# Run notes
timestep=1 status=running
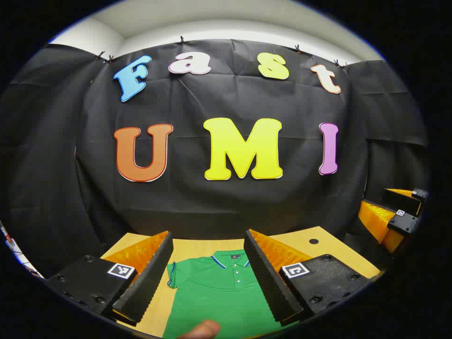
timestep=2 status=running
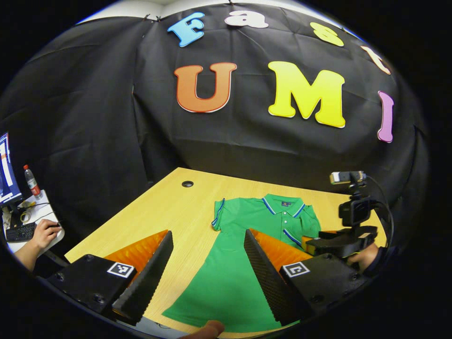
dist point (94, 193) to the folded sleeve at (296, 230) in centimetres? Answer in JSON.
{"result_cm": 87.3}
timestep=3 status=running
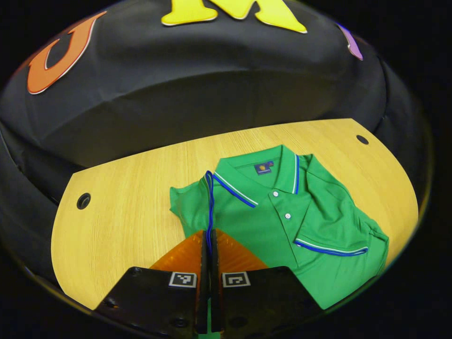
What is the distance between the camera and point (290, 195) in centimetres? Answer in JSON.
{"result_cm": 23.0}
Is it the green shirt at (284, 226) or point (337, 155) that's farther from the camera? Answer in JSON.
{"result": "point (337, 155)"}
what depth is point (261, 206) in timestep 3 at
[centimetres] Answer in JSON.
{"result_cm": 22.2}
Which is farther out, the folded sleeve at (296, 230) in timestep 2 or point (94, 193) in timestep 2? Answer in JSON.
{"result": "point (94, 193) in timestep 2"}
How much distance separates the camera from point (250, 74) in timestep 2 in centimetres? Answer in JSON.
{"result_cm": 51.2}
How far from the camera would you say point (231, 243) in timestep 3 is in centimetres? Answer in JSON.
{"result_cm": 11.5}
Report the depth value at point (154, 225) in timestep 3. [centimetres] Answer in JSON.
{"result_cm": 20.9}
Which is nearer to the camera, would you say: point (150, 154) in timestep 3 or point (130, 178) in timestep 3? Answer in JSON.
{"result": "point (130, 178) in timestep 3"}
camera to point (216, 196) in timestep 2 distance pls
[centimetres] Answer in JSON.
{"result_cm": 56.5}
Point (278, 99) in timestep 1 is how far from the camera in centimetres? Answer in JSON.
{"result_cm": 61.0}
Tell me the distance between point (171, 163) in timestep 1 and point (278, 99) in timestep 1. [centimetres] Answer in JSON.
{"result_cm": 58.1}
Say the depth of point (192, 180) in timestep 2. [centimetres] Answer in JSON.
{"result_cm": 66.2}
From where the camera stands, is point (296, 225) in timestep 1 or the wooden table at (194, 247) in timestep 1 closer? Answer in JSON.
{"result": "wooden table at (194, 247) in timestep 1"}
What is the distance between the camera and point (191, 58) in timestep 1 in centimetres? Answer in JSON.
{"result_cm": 54.3}
